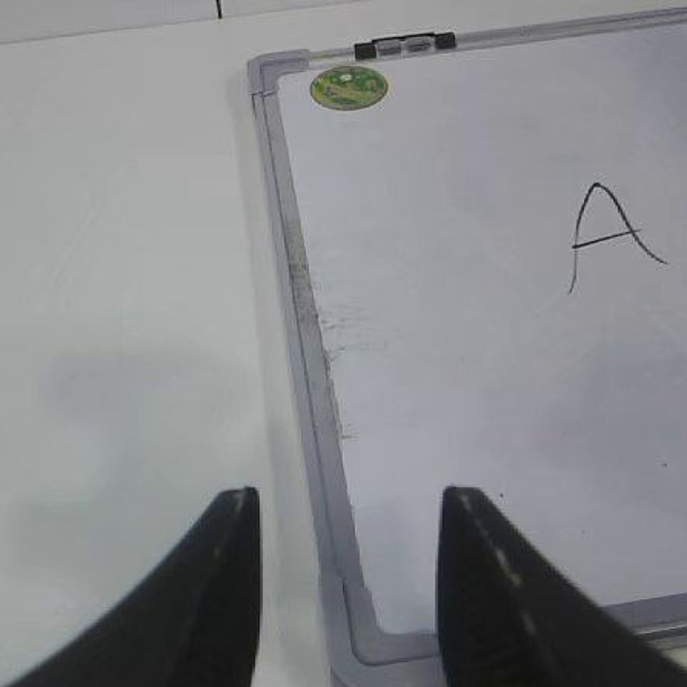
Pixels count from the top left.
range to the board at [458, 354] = 37.6 cm
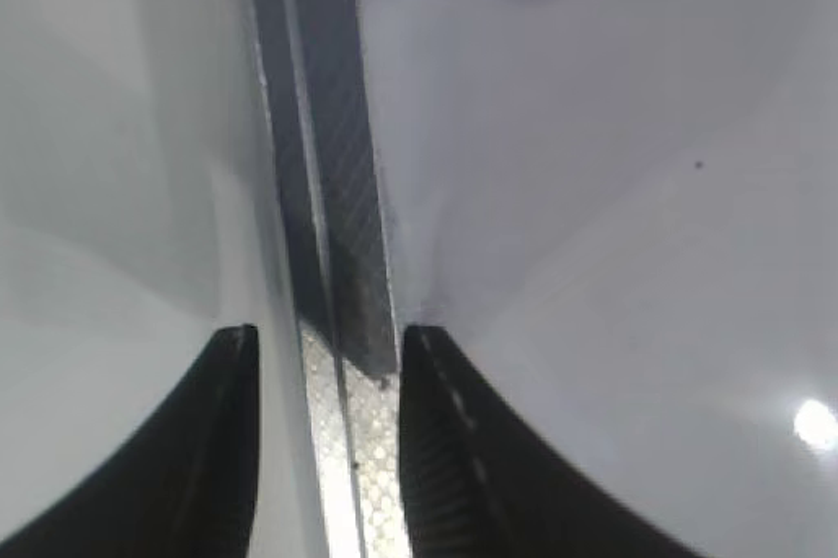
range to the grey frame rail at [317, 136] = 12.5 cm
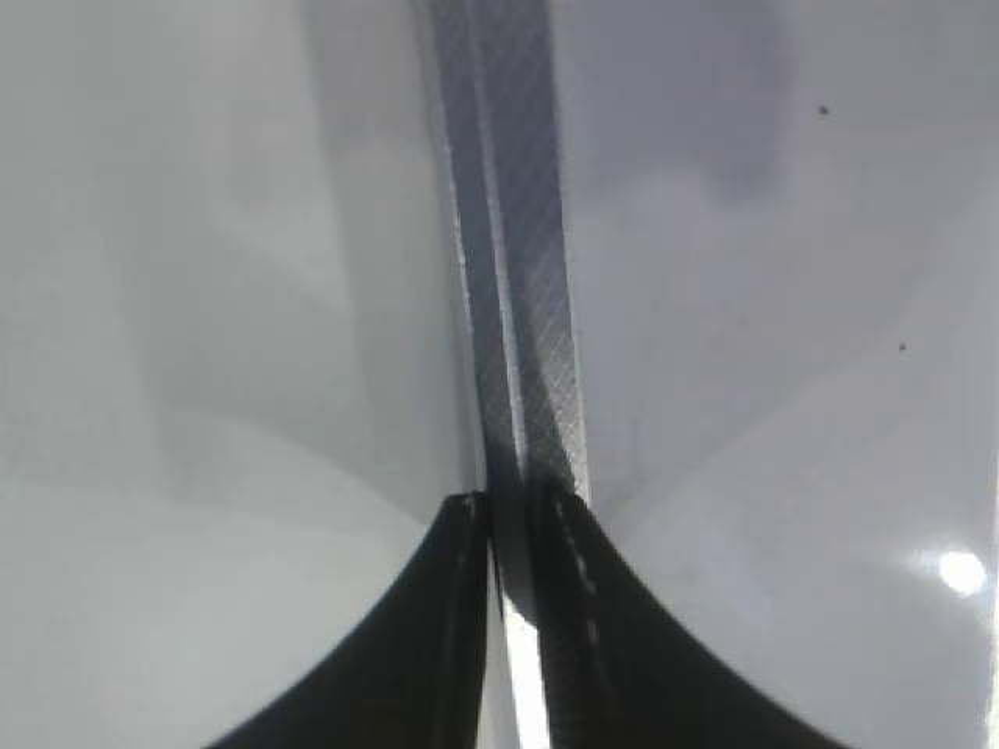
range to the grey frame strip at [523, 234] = 11.0 cm
